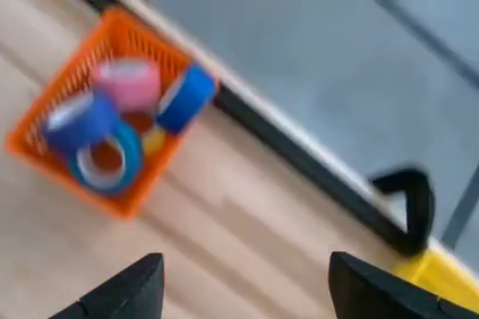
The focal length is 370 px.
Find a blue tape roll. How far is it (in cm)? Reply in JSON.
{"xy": [186, 97], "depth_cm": 28.8}
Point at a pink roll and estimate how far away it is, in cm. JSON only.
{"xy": [126, 77], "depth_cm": 30.9}
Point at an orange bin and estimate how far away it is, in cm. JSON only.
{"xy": [121, 39], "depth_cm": 33.0}
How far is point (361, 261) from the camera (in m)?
0.096
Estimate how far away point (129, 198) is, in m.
0.317
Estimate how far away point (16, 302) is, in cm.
31.2
